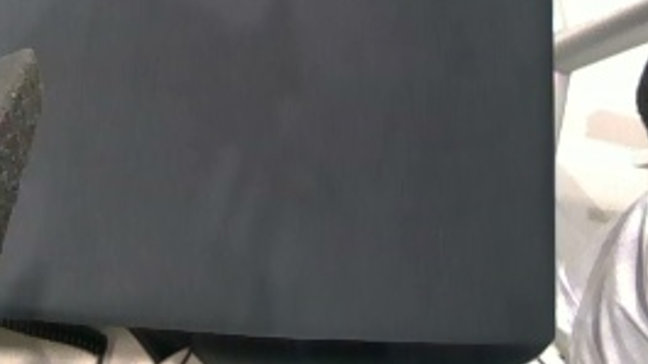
Can you tell how far the surface at (191, 257) is from the camera, in mm? No need to be exact. Digits only. 358
Give me the depth of the surface at (456, 335). I need it in mm. No need to be exact. Digits only. 399
Give me the direct distance from the surface at (456, 335) to the surface at (448, 194). I need it in mm. No need to be exact. Digits only. 69
I'd like the distance from the camera to the surface at (448, 194). I need it in mm. No need to be exact. Digits only. 405
What's the distance to the surface at (37, 6) from the camera position, in mm? No need to be exact. Digits only. 344
Depth of the surface at (79, 287) from the viewer, in mm? No need to be exact. Digits only. 339
